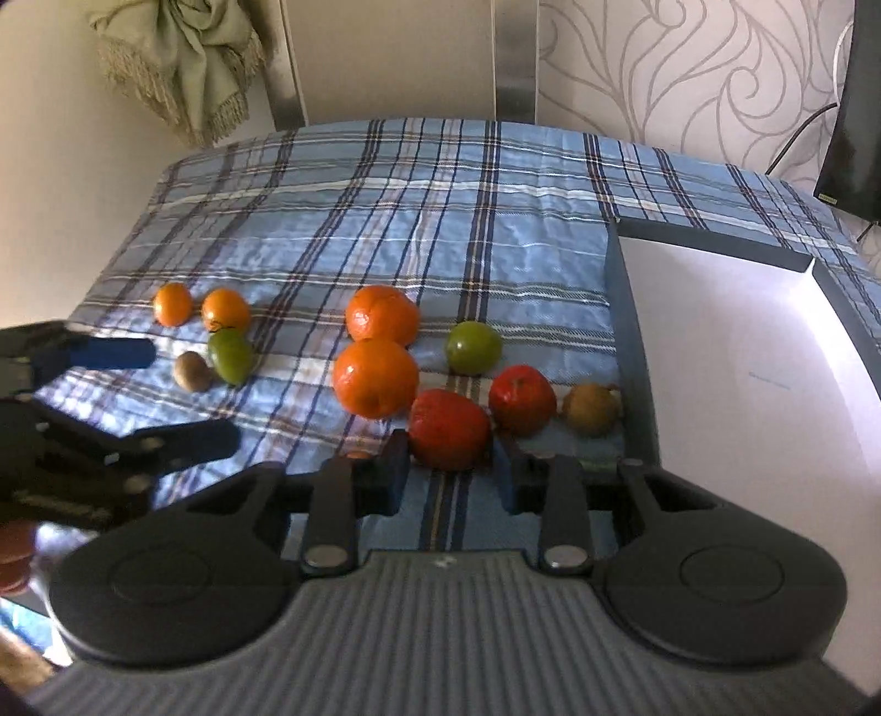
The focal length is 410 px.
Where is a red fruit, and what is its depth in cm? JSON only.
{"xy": [451, 428], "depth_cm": 13.5}
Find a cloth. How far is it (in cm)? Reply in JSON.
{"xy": [188, 58], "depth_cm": 35.7}
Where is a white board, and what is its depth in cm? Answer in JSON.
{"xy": [769, 406], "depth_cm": 17.2}
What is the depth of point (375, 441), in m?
0.185
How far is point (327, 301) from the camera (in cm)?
25.7
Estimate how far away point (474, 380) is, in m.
0.207
